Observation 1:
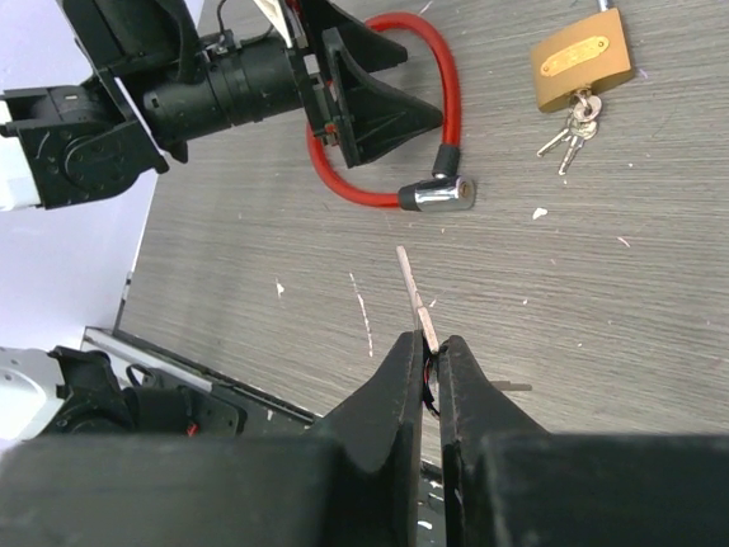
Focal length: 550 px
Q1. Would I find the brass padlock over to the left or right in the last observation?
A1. right

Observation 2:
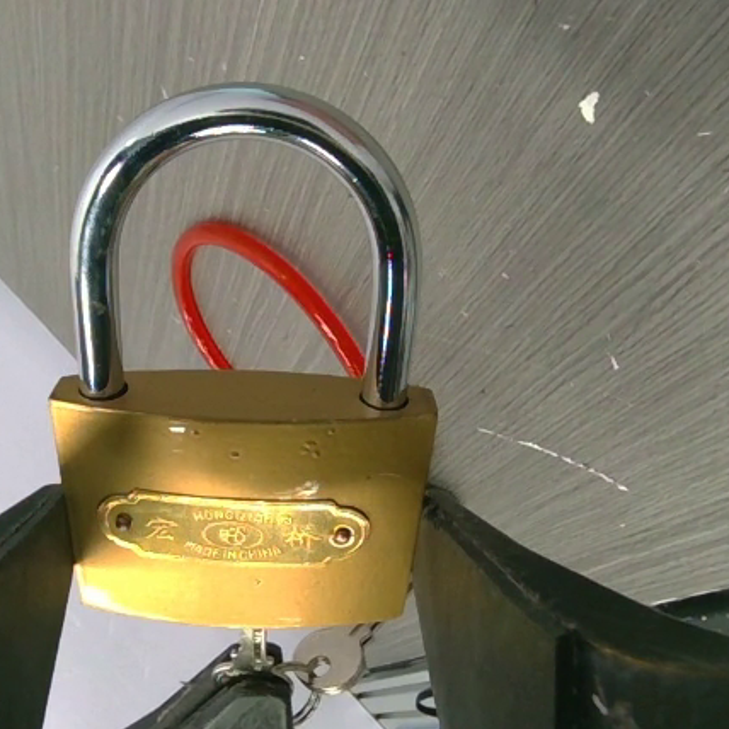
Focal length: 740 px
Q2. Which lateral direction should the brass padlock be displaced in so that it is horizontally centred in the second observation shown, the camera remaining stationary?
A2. right

